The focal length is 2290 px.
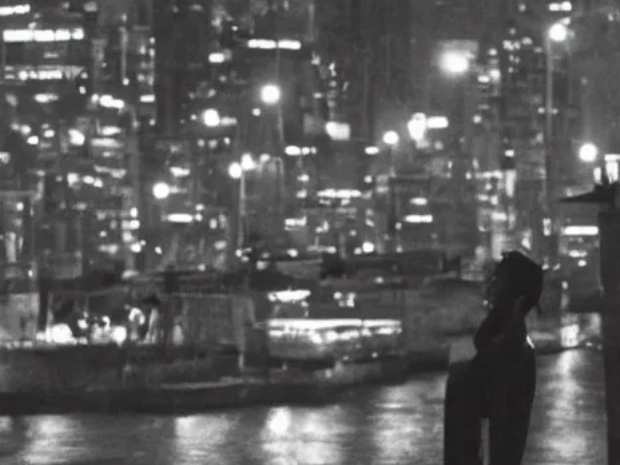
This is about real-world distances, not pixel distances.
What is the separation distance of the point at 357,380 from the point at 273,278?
81.4 feet

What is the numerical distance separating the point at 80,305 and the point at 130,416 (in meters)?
12.5

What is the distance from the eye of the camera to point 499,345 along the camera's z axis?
40.0ft

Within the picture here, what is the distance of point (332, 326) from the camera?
120 feet

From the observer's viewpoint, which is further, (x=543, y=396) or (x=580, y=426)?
(x=543, y=396)

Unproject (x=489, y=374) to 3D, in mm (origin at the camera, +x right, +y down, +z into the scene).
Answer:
(940, 744, 12050)

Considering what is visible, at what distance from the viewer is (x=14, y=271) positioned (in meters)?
70.4

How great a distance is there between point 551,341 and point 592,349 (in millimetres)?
805

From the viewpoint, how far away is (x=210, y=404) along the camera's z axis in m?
24.8

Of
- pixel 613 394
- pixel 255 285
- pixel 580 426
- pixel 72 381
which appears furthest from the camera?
pixel 255 285

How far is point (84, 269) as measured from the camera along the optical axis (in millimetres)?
76054

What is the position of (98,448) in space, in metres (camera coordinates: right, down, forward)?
(-1.72, 1.75, 18.57)

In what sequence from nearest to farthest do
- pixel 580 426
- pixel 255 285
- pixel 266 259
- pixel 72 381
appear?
pixel 580 426
pixel 72 381
pixel 255 285
pixel 266 259

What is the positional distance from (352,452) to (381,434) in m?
2.03

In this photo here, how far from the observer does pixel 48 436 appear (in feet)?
65.4

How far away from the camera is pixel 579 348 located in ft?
137

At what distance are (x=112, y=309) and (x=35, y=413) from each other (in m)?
13.5

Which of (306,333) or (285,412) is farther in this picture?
(306,333)

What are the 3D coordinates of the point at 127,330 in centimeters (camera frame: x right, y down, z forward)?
(-257, 139, 3230)

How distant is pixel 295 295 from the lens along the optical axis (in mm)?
41212

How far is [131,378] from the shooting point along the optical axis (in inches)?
1003

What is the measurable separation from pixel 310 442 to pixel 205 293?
22.0 meters

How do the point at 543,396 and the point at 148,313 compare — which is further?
the point at 148,313
